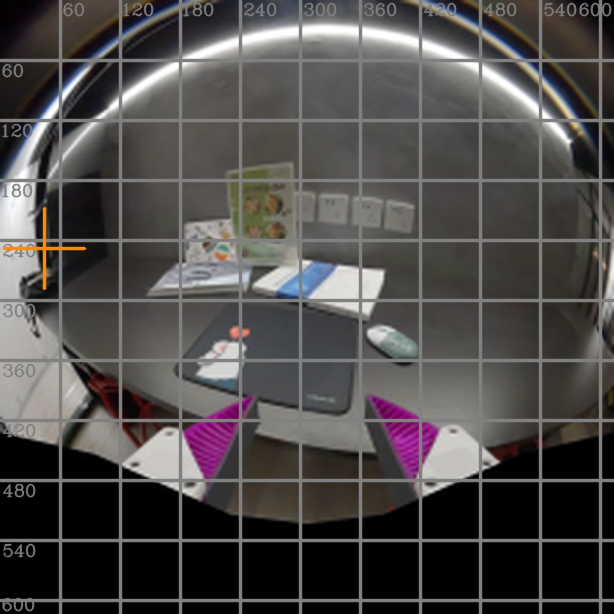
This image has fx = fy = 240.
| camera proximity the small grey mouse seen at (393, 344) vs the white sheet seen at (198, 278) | small grey mouse |
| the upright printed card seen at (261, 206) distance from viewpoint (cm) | 65.2 |
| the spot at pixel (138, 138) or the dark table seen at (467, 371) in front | dark table seen at (467, 371) |
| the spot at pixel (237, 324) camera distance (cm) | 48.1 |
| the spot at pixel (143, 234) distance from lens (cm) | 85.7 |
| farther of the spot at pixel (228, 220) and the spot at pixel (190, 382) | spot at pixel (228, 220) |
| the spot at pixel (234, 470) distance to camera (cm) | 9.3 |
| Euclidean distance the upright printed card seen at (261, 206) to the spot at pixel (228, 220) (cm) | 17.2 |
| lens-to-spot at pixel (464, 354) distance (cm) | 41.4 |
